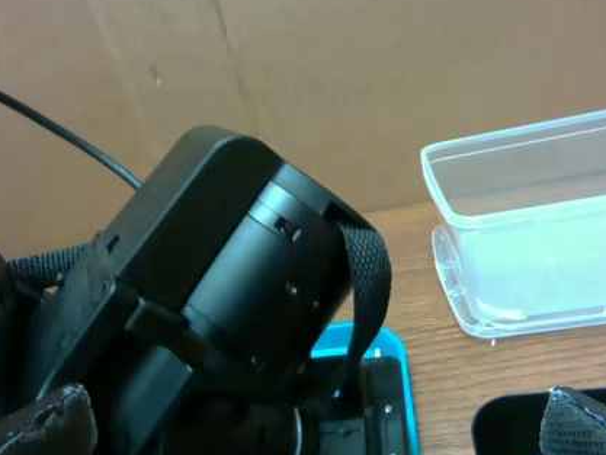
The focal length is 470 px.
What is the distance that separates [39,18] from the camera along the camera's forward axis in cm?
57.1

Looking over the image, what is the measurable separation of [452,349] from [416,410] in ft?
0.22

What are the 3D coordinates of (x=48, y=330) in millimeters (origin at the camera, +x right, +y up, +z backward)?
(-72, -29, -135)

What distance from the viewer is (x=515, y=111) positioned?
0.56m

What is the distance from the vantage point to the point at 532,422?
0.25 m

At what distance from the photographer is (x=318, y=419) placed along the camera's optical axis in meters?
0.21

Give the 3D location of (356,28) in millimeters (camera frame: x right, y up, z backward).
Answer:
(61, 225, -536)

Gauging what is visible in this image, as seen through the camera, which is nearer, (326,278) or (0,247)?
(326,278)

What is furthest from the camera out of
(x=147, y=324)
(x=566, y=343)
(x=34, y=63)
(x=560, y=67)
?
(x=34, y=63)

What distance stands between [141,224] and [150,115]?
52.5cm

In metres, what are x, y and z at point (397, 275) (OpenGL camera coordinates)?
(0.097, -0.049, -0.479)

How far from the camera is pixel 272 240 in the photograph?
0.429 ft

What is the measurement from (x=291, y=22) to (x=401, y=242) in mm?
280

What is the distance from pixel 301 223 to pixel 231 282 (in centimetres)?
2.5

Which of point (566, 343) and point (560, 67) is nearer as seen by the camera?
point (566, 343)

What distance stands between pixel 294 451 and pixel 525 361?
8.69 inches

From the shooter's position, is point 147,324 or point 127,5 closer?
point 147,324

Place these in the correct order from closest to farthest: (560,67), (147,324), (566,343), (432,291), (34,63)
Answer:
(147,324) → (566,343) → (432,291) → (560,67) → (34,63)

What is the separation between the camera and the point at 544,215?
11.99 inches

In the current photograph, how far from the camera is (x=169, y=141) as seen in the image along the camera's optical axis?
0.62 meters

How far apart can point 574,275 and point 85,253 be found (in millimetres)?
325

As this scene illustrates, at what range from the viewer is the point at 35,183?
2.232 feet

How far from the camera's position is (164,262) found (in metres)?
0.12
